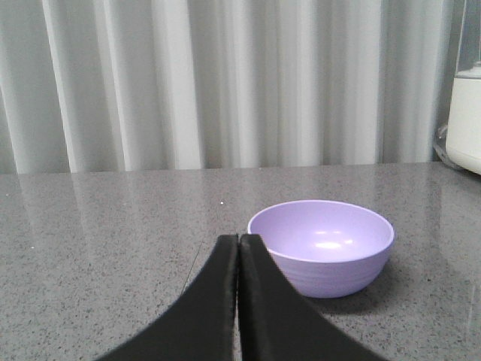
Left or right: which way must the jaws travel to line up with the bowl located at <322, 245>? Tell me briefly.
The answer is right.
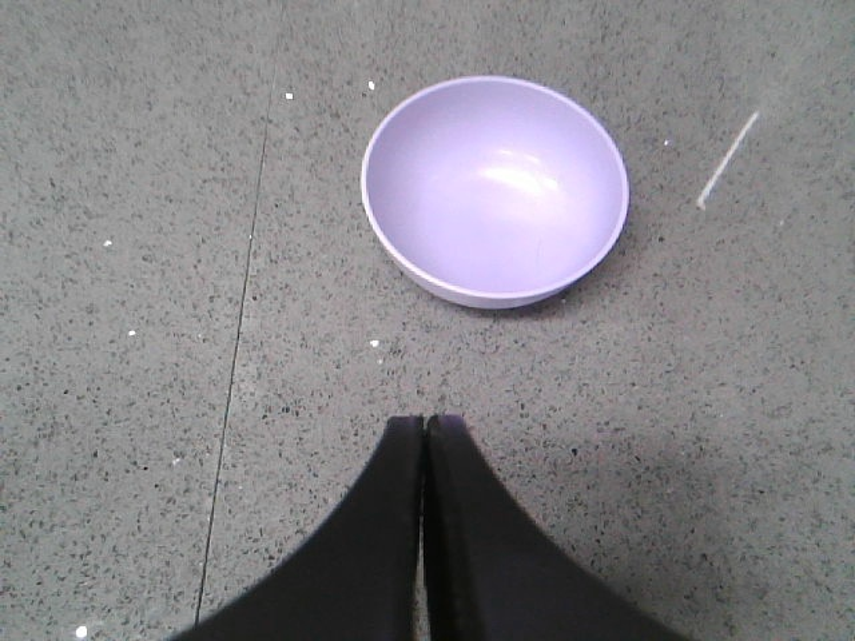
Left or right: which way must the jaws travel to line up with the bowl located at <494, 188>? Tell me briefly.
The answer is right.
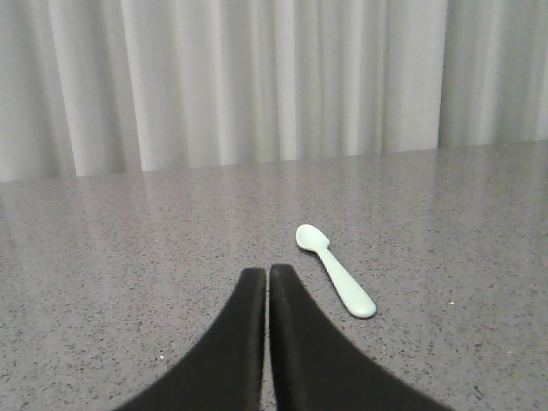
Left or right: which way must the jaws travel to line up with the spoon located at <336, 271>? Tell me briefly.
The answer is right.
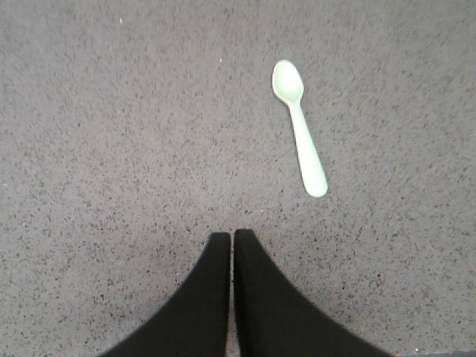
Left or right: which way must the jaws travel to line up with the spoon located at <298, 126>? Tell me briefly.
The answer is right.
